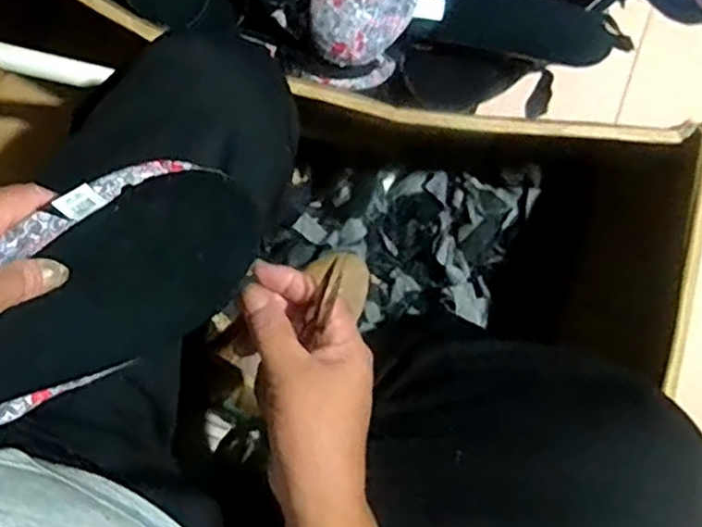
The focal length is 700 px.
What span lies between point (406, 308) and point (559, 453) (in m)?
0.331

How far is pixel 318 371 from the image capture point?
15.47 inches

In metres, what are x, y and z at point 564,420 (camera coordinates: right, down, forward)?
(0.135, 0.098, 0.513)

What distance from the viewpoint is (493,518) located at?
0.505m

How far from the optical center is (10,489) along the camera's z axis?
36.9 cm

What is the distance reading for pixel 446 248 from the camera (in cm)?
80.5

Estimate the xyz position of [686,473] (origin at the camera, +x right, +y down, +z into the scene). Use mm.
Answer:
(199, 122, 493)

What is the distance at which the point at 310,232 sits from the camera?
2.707 ft

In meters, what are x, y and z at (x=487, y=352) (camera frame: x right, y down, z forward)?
(0.092, 0.059, 0.541)

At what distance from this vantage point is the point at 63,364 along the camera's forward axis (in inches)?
15.07

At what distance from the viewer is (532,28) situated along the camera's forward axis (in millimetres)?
796

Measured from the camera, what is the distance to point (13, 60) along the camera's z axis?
0.581 metres

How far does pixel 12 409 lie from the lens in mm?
387
